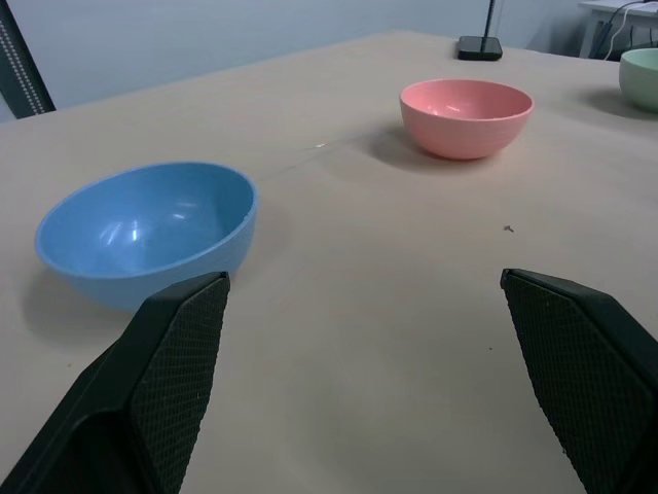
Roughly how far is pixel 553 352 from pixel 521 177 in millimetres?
333

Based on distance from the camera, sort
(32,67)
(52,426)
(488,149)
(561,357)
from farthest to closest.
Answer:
1. (32,67)
2. (488,149)
3. (561,357)
4. (52,426)

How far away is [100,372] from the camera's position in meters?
0.060

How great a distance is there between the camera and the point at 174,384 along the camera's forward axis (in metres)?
0.068

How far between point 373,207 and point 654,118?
0.389 metres

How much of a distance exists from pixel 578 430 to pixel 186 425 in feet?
0.231

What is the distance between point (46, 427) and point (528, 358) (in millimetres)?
92

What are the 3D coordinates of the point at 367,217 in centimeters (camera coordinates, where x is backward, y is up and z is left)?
(-33.5, 2.6, -3.2)

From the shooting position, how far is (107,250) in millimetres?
283

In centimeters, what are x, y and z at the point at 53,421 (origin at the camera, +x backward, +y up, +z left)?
(-5.6, -2.4, 3.8)

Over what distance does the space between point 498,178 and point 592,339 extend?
1.097 ft

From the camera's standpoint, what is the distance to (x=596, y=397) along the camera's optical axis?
0.067 metres

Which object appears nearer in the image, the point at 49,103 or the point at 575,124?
the point at 575,124

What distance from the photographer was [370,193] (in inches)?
14.41

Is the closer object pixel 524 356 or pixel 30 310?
pixel 524 356

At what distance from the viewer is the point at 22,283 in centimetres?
28.4

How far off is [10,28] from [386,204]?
2.519ft

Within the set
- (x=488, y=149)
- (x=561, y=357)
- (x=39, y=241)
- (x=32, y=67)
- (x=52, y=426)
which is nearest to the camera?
(x=52, y=426)

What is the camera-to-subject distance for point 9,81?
71.9cm

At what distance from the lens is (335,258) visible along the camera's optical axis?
0.293 meters

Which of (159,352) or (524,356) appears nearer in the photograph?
(159,352)

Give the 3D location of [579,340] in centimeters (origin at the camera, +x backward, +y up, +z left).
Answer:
(-7.2, -1.6, -4.5)

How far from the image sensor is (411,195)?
0.360 m
